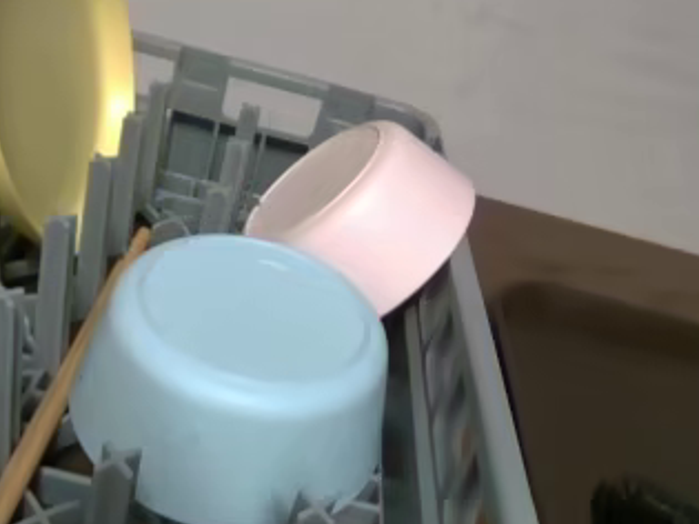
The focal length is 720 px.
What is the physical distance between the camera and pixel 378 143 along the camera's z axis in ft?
1.062

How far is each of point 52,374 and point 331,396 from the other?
0.462ft

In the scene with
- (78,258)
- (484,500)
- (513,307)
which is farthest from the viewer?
(513,307)

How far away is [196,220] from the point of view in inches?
17.51

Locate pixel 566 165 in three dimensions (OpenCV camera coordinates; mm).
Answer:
(180, -81, 625)

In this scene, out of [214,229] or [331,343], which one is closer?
[331,343]

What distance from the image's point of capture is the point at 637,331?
19.84 inches

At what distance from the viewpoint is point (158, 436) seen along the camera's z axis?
216 millimetres

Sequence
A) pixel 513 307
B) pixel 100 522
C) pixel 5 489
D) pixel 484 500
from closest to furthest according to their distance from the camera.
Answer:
pixel 100 522 < pixel 484 500 < pixel 5 489 < pixel 513 307

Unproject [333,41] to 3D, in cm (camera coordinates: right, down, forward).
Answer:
(-1.4, -17.6, 57.7)

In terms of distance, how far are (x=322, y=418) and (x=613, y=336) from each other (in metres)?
0.321

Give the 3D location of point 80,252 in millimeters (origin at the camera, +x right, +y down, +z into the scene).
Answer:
(-128, -5, 331)

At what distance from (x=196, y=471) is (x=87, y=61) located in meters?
0.280

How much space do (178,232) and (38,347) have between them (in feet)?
0.446

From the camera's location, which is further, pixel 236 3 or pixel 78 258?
pixel 236 3

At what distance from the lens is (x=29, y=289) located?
347 mm

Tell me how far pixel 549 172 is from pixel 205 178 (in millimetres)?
304

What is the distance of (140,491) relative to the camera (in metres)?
0.224

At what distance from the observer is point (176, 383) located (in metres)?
0.213

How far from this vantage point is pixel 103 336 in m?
0.234

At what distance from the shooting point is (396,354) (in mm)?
346

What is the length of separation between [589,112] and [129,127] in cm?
39.1
